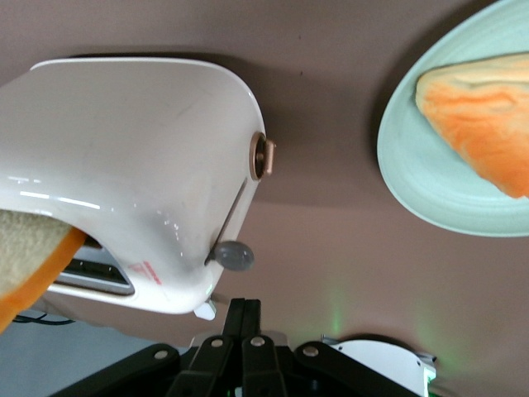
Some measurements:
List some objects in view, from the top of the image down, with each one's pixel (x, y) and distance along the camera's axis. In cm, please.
1. bread slice: [480, 108]; 19.6 cm
2. white plastic device: [150, 158]; 16.9 cm
3. light blue plate: [418, 168]; 27.4 cm
4. bread slice: [35, 249]; 17.6 cm

